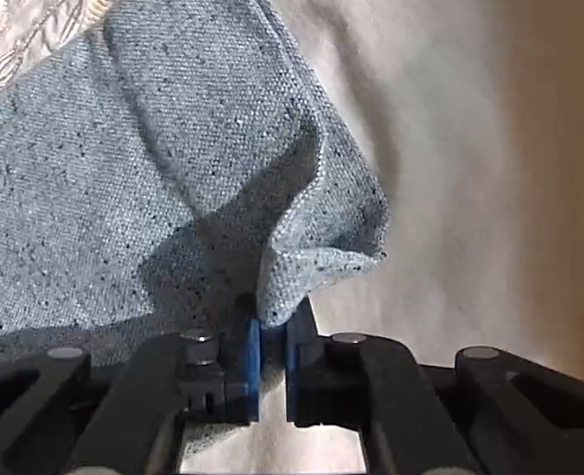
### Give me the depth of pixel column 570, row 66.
14 centimetres

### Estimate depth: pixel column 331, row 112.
16 centimetres

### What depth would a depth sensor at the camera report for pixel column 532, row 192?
15 centimetres

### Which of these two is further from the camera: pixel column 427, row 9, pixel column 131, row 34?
Pixel column 131, row 34

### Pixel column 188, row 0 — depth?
17 centimetres

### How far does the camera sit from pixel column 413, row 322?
17 centimetres

